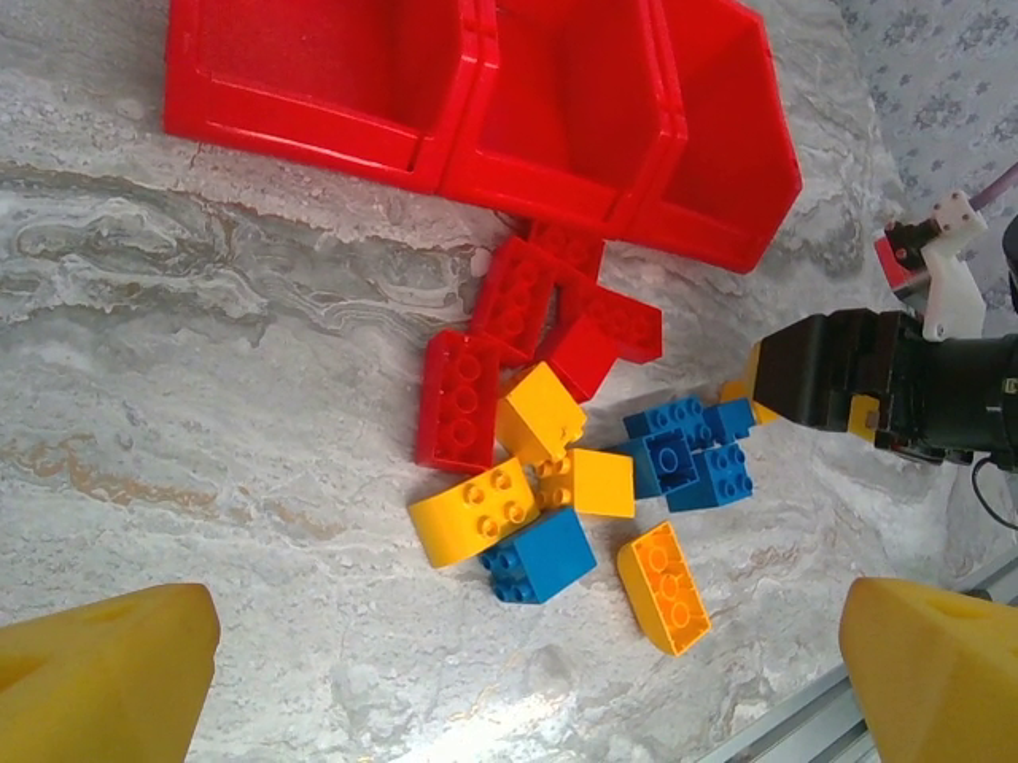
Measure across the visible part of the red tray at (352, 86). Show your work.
True span ~ 12.1 cm
Edges: (167, 83), (466, 96)
Span in pixels = sqrt((466 - 167)**2 + (96 - 83)**2) = 299 px
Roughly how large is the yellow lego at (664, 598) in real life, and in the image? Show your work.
True span ~ 6.3 cm
Edges: (640, 537), (685, 649)
Span in pixels = sqrt((685 - 640)**2 + (649 - 537)**2) = 121 px
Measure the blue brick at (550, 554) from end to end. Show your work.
True span ~ 5.0 cm
Edges: (494, 588), (584, 535)
Span in pixels = sqrt((584 - 494)**2 + (588 - 535)**2) = 104 px
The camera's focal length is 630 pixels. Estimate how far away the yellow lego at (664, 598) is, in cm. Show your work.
Depth = focal length * true span / span in pixels = 630 * 6.3 / 121 = 32.8 cm
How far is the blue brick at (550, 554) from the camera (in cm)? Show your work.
Depth = focal length * true span / span in pixels = 630 * 5.0 / 104 = 30.3 cm
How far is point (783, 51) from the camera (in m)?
0.62
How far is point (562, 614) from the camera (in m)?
0.32
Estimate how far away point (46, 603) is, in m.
0.21
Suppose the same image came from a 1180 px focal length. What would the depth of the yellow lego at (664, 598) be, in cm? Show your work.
Depth = focal length * true span / span in pixels = 1180 * 6.3 / 121 = 61.4 cm
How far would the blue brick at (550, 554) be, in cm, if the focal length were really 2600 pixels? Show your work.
Depth = focal length * true span / span in pixels = 2600 * 5.0 / 104 = 125.0 cm
